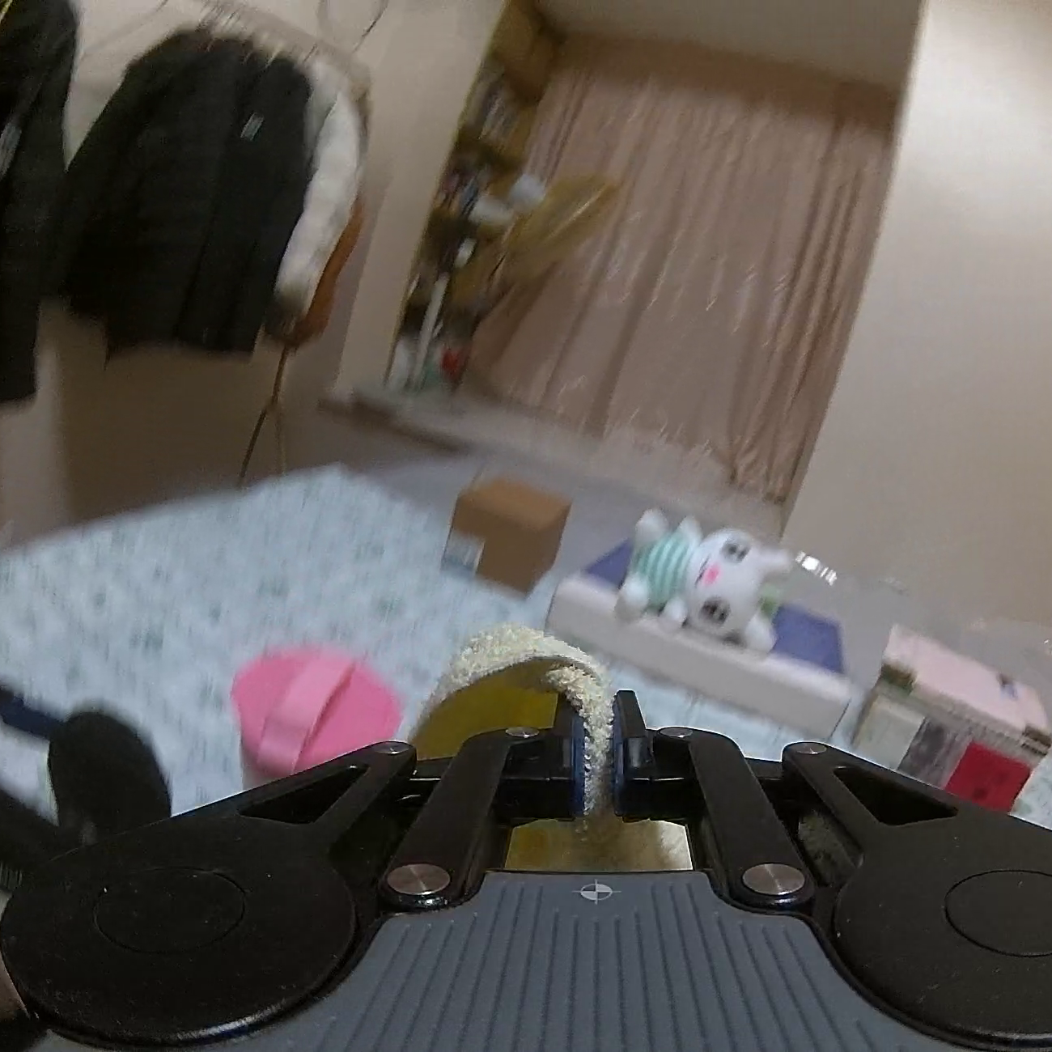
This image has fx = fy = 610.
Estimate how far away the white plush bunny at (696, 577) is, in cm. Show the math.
True size ≈ 15.3 cm
Edges: (631, 562), (763, 594)
Apparent size = √((763 − 631)² + (594 − 562)²) = 136 px
Distance from the camera = focal length × true size / apparent size = 610 × 15.3 / 136 = 68.6 cm
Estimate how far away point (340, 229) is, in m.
1.11
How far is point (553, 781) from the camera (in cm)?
8.9
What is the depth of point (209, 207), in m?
0.80
